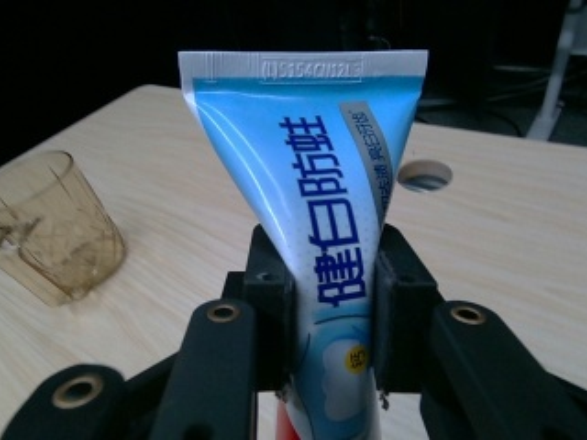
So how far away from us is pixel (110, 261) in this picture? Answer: 348 mm
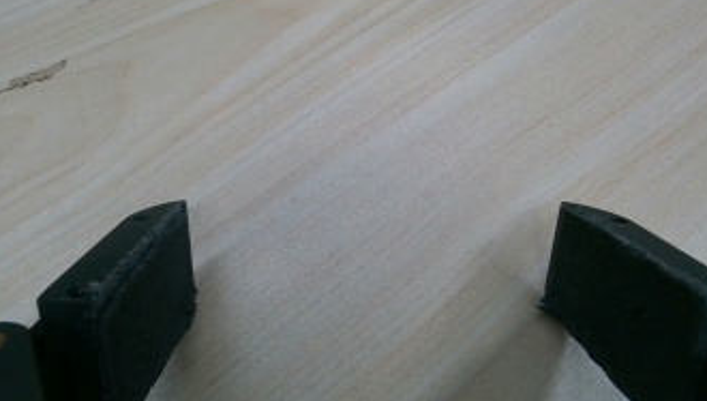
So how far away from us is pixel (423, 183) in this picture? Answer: 125 mm
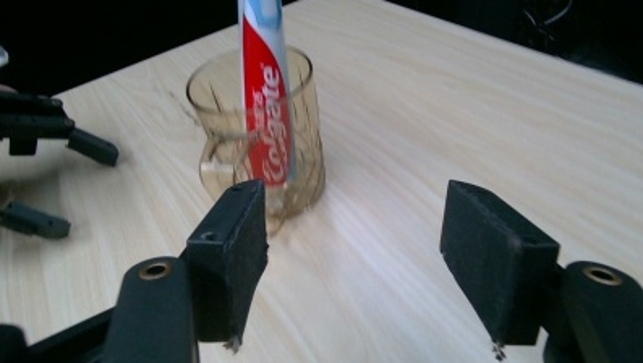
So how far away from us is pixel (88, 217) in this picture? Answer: 291 mm
